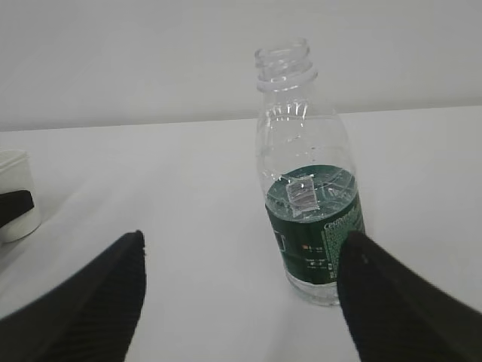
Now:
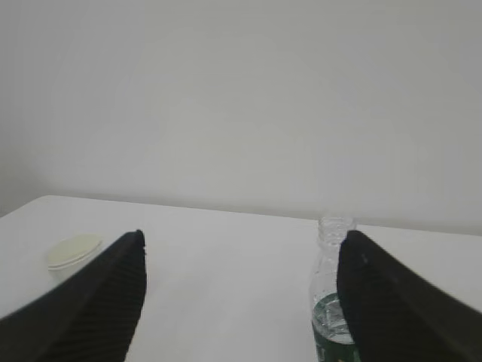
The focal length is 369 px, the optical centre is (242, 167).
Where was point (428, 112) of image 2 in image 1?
out of view
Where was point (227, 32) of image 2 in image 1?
out of view
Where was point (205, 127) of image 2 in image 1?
[141, 18]
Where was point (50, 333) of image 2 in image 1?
on the gripper
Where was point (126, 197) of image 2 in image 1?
[72, 126]
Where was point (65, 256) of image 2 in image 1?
out of view
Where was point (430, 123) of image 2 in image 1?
out of view
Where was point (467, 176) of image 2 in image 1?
[468, 33]
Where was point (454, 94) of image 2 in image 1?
out of view
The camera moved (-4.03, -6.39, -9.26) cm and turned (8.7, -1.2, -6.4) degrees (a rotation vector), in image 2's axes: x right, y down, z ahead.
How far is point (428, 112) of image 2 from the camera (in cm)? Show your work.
In image 1: out of view, so can't triangulate
Depth ≈ 47.1 cm
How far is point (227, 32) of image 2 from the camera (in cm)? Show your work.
In image 1: out of view, so can't triangulate
Depth ≈ 51.6 cm
